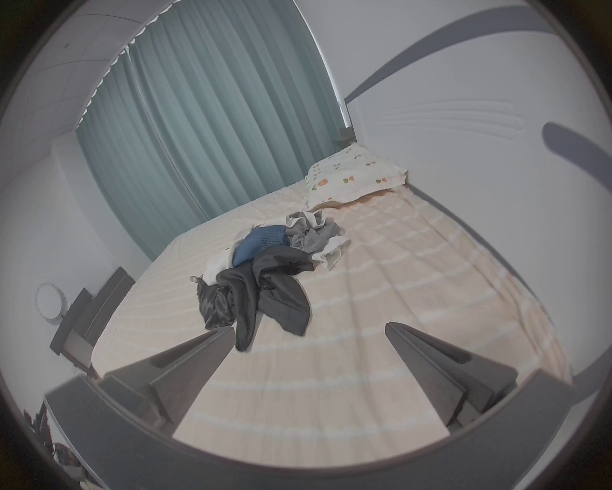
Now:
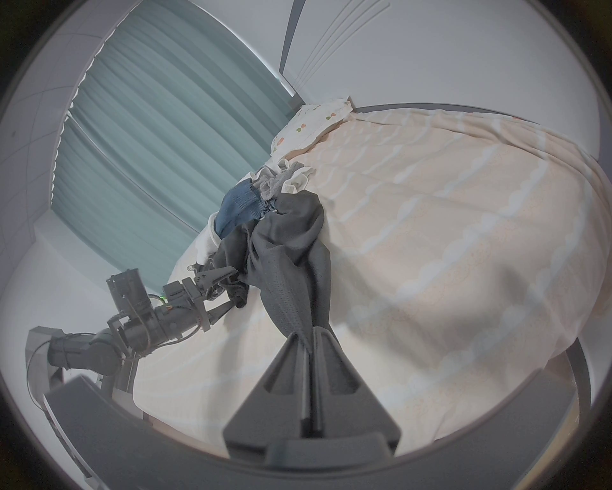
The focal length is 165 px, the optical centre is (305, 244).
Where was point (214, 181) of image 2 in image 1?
[240, 177]
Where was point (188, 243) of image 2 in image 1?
[193, 224]
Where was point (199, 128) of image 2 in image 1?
[245, 120]
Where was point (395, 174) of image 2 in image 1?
[423, 310]
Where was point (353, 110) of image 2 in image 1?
[405, 184]
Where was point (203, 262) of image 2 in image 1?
[209, 283]
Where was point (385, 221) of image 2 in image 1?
[397, 361]
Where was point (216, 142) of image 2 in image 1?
[257, 141]
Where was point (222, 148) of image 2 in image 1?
[260, 149]
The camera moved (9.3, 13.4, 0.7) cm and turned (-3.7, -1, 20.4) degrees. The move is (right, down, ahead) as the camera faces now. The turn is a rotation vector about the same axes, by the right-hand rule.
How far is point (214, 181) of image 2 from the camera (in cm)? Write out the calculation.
Match in image 1: (240, 177)
Lens distortion: too large to triangulate
Depth ≈ 147.0 cm
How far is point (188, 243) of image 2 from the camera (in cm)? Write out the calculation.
Match in image 1: (193, 224)
Lens distortion: too large to triangulate
Depth ≈ 180.0 cm
